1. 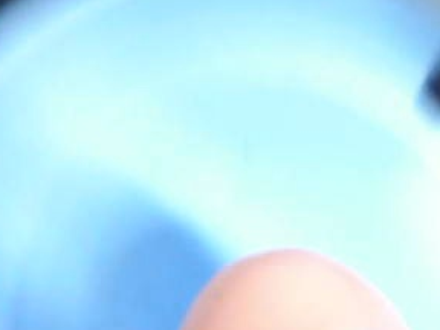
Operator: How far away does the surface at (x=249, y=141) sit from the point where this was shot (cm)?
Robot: 23.8
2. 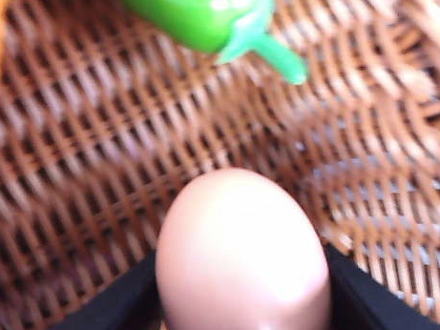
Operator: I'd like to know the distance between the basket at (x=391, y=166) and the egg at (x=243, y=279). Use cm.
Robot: 5.8
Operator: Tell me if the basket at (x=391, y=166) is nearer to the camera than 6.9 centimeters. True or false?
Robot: false
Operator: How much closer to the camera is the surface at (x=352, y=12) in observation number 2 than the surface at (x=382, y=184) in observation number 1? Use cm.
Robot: 13.3
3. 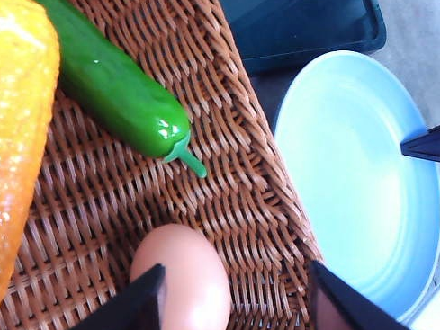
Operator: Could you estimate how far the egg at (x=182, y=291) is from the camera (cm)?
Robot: 17.3
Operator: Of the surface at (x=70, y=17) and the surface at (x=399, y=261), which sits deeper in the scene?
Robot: surface at (x=399, y=261)
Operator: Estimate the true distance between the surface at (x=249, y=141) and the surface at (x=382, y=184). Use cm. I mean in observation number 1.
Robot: 4.9
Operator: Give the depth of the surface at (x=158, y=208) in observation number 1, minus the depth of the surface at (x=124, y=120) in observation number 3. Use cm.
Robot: 3.3
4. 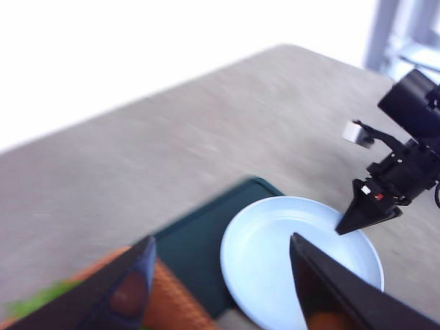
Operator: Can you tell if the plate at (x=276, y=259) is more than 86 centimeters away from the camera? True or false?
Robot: false
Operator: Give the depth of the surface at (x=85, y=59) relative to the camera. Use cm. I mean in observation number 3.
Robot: 18.6
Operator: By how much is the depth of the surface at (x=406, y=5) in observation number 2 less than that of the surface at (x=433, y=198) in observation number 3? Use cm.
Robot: 26.6
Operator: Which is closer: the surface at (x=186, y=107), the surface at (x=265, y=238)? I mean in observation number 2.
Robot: surface at (x=265, y=238)
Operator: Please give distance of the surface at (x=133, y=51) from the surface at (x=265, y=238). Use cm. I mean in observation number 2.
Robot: 7.4
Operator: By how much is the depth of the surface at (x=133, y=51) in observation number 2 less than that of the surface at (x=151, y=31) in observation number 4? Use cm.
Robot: 63.3
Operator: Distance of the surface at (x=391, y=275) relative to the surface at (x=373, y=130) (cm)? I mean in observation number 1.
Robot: 5.4
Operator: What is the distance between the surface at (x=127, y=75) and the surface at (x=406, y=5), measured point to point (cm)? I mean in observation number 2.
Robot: 8.1
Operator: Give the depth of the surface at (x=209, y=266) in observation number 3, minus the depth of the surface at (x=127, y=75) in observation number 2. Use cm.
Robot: 4.9
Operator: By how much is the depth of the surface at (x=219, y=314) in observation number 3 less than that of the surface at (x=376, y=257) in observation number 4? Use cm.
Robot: 26.3
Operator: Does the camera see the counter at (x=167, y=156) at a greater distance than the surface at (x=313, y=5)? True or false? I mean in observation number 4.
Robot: false
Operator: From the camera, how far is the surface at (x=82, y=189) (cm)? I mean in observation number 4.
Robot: 61.0
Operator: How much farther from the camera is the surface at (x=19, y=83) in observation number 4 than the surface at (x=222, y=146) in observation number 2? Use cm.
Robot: 51.0
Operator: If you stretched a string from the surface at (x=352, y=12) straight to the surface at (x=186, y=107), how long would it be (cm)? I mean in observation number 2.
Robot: 5.7
